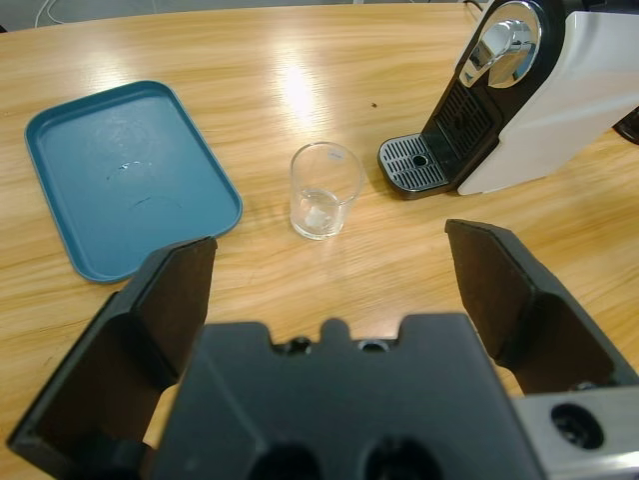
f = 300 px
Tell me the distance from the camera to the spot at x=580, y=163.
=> about 46.6 cm
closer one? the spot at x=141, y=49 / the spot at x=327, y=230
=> the spot at x=327, y=230
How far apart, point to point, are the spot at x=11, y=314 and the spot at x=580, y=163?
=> about 75.1 cm
